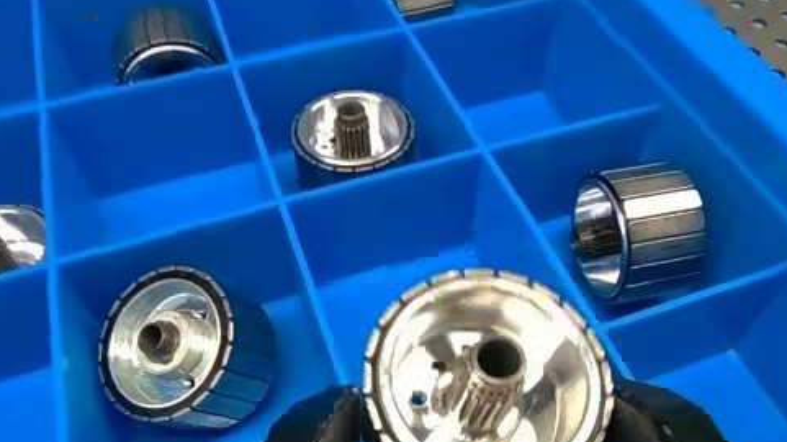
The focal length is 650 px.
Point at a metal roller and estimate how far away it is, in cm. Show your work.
Location: (488, 385)
Endpoints: (364, 387), (612, 387)
Size in the image = 612 − 364 = 248 px
True size ≈ 3.9 cm
Depth = focal length × true size / size in the image = 650 × 3.9 / 248 = 10.2 cm
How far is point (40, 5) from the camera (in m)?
0.188
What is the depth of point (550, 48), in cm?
21.0
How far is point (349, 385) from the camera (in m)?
0.109
